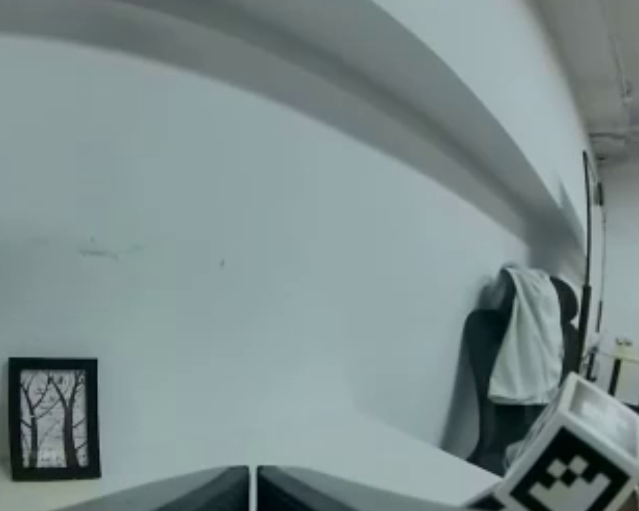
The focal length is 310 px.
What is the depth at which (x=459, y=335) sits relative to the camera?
0.961 meters

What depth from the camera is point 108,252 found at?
0.342 meters

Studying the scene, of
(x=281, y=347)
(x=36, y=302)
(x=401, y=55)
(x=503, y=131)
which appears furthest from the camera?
(x=503, y=131)

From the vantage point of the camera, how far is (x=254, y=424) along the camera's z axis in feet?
1.541

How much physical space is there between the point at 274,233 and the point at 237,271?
3.62 inches

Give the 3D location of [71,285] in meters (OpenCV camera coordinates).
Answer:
(-0.302, 0.029, 0.307)

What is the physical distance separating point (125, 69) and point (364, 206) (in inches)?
19.25

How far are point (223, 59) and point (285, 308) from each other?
428mm

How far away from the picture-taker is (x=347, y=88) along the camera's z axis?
25.57 inches

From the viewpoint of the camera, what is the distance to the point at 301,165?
1.832 feet

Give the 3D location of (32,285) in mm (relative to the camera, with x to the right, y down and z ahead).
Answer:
(-340, 25, 275)

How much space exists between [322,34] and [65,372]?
0.694 m

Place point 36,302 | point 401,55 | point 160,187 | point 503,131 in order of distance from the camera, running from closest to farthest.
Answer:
point 36,302, point 160,187, point 401,55, point 503,131

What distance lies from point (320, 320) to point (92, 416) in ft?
1.337

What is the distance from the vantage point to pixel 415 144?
0.806 m

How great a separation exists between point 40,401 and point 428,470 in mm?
561

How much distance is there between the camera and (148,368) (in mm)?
363

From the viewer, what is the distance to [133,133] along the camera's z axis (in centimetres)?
37.1

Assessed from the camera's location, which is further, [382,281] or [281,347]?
[382,281]

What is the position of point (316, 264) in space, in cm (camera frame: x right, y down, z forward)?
(-0.5, 1.6, 57.0)

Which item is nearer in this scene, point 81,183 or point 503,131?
point 81,183

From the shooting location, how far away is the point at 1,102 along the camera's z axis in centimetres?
25.4

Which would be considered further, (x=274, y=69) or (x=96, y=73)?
(x=274, y=69)
